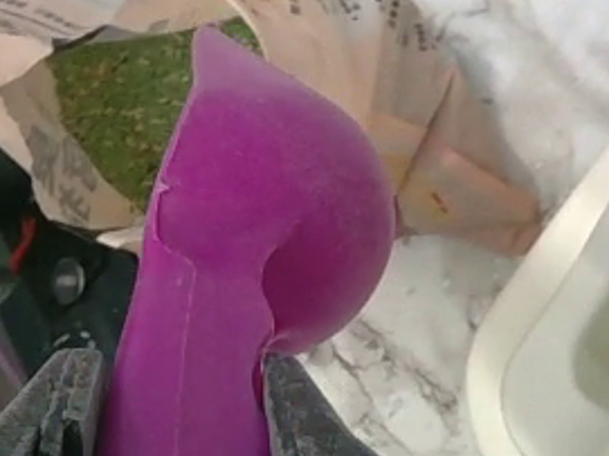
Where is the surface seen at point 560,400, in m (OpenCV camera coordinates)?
(0.086, 0.059, 0.338)

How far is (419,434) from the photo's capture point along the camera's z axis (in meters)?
0.48

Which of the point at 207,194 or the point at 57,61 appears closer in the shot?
the point at 207,194

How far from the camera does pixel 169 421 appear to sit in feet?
0.40

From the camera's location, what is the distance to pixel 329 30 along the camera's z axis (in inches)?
14.35

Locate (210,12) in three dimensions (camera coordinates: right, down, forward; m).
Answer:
(-0.032, -0.072, 0.327)

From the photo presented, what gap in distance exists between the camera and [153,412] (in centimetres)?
12.5

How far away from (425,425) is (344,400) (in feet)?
0.16

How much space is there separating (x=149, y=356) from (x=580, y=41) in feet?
1.17

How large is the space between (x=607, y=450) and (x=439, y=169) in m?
0.15

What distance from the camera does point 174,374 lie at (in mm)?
132

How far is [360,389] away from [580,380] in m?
0.18

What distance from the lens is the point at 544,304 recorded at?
1.140ft

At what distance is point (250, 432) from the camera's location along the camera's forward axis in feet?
0.41

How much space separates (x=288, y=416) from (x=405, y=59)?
32.8cm

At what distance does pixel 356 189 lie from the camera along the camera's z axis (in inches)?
7.37

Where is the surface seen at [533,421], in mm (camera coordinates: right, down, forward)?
(78, 67, 343)

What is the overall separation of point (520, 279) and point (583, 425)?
0.06 meters

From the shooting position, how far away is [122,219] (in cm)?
33.0
